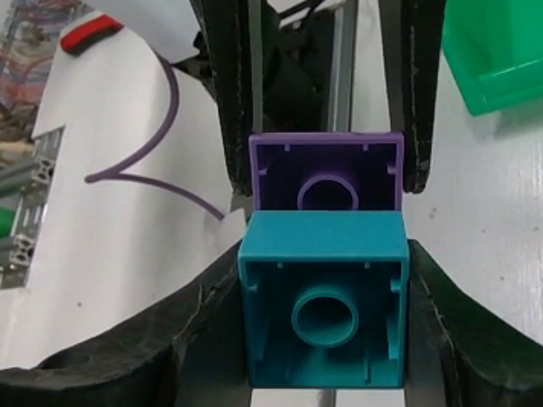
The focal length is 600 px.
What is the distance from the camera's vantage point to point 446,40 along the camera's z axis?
0.409 meters

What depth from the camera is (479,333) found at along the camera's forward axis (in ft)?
0.274

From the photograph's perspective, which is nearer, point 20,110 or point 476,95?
point 476,95

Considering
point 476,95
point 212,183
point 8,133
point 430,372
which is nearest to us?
point 430,372

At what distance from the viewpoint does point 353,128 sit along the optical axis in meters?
0.545

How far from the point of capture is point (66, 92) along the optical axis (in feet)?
3.185

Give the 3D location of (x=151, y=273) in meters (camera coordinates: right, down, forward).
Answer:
(-0.129, 0.077, 0.687)

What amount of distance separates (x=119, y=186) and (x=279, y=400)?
393 millimetres

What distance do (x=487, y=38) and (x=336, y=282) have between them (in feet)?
1.341

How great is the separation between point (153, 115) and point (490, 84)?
0.484 m

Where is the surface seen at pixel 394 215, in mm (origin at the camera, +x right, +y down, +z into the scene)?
(25, 3, 122)

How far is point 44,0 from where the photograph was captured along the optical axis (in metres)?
2.300

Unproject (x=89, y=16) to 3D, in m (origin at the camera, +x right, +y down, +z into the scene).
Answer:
(-0.292, -0.305, 1.001)

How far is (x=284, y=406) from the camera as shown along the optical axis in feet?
1.615

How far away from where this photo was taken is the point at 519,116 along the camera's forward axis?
0.434 meters

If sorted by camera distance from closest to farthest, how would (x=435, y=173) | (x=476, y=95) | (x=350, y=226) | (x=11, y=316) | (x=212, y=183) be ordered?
(x=350, y=226) < (x=476, y=95) < (x=435, y=173) < (x=212, y=183) < (x=11, y=316)

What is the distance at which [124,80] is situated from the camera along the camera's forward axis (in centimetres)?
86.0

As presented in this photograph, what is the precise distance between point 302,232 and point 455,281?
0.340 metres

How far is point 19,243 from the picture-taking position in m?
0.869

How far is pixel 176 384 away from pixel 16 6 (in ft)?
8.346

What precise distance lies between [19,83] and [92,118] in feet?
4.702

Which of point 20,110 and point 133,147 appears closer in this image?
point 133,147

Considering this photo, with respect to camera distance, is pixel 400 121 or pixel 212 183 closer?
pixel 400 121
